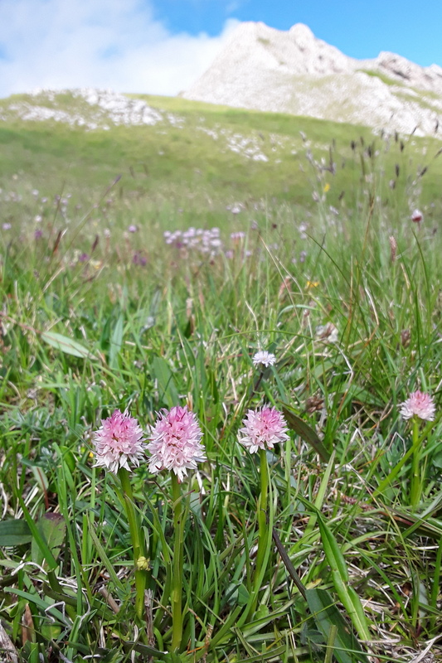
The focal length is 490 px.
Q: Looking at this photo, what's the depth of the flower stem near (x=177, y=568)? [m] Round it.
A: 0.21 metres.
Q: Okay, point (x=272, y=428) versus point (x=189, y=450): which one's closer to the camera?
A: Point (x=189, y=450).
Q: Which is at less depth: point (x=51, y=533) or point (x=181, y=448)?
A: Point (x=181, y=448).
Q: Can you estimate how far the flower stem near (x=177, y=568) is from point (x=272, y=428)? [m] Round it.
A: 0.07 metres.
